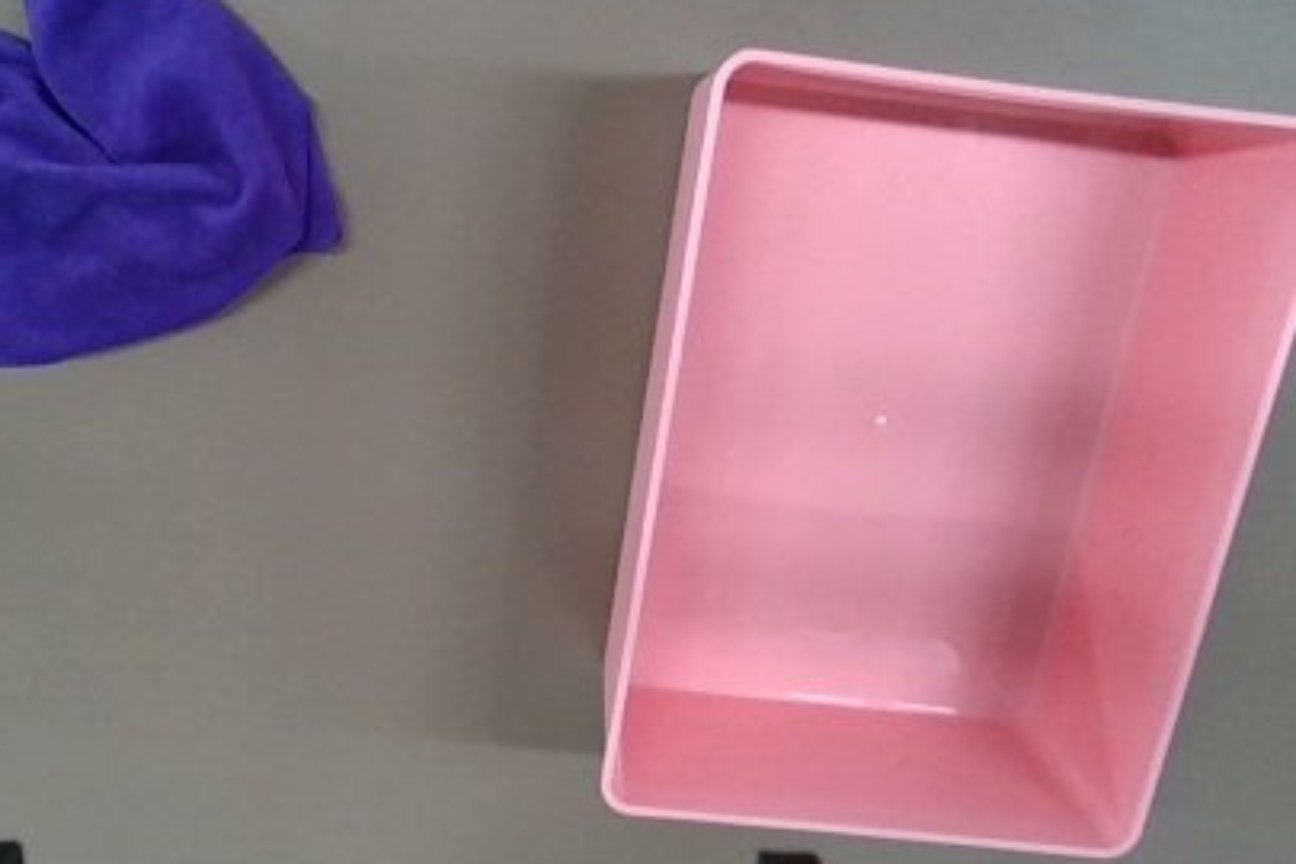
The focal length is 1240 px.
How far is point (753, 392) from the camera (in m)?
0.586
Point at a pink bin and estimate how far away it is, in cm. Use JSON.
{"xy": [971, 347], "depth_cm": 58.0}
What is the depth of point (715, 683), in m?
0.631
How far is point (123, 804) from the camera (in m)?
0.655
